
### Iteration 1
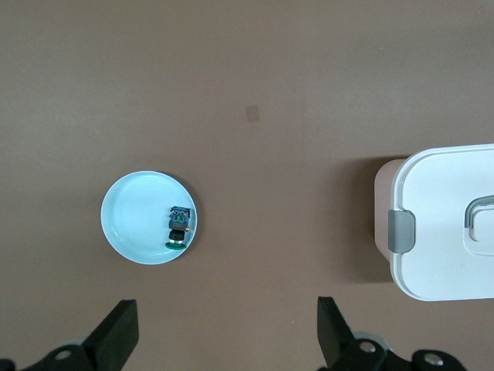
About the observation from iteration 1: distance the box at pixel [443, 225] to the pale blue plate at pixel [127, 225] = 0.55 metres

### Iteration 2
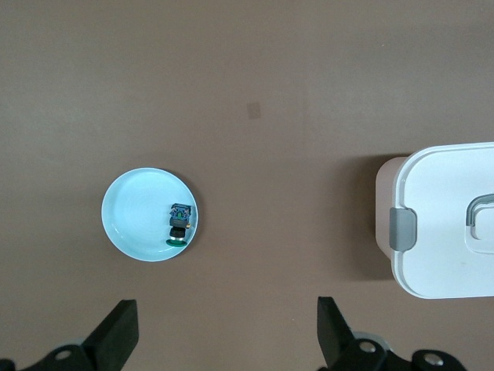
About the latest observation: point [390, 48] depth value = 0.56 metres
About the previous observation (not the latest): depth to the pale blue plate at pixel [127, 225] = 0.60 metres

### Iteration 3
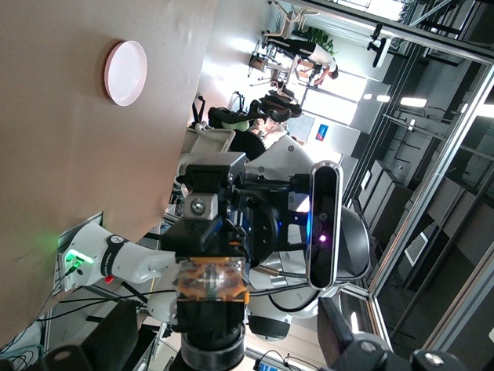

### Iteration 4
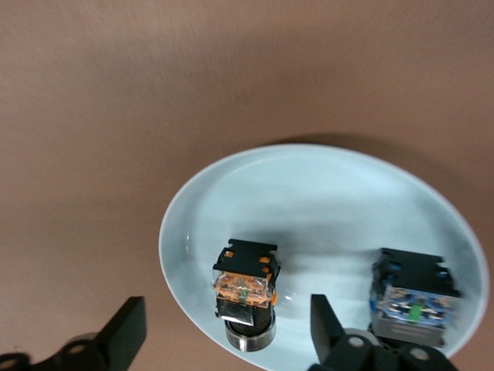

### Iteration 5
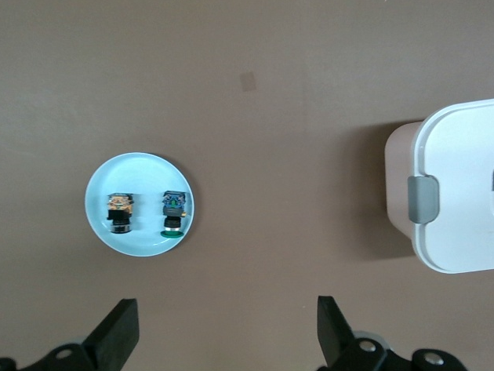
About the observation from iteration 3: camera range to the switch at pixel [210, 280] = 0.19 metres
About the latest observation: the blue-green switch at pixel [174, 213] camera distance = 0.52 metres
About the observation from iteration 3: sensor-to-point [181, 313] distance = 0.19 metres
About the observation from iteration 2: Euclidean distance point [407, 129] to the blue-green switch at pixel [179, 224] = 0.47 metres
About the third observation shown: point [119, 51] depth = 0.83 metres
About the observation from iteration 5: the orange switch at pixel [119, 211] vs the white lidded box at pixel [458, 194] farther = the orange switch
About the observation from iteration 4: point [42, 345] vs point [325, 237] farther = point [42, 345]
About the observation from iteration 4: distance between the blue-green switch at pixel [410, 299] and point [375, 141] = 0.08 metres
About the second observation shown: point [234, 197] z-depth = 0.60 metres
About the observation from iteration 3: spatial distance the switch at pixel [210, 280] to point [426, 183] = 1.37 metres
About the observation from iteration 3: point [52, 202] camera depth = 0.79 metres
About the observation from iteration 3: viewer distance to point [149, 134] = 1.19 metres
